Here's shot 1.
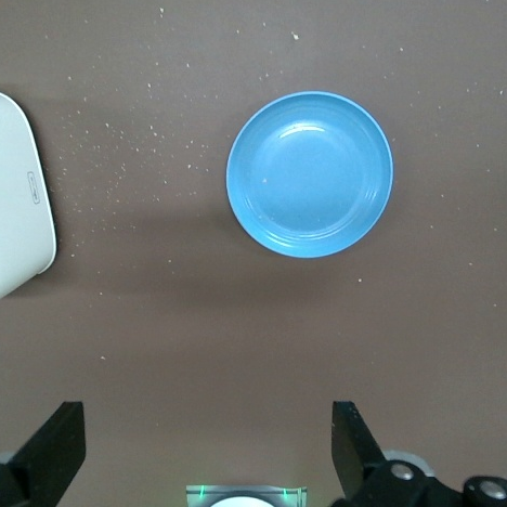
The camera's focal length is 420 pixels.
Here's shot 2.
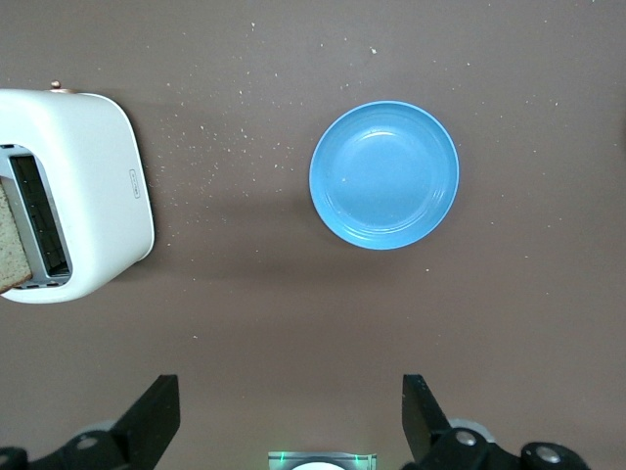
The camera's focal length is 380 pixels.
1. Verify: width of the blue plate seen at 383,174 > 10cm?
Yes
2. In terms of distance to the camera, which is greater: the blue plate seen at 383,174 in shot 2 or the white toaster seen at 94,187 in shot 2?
blue plate
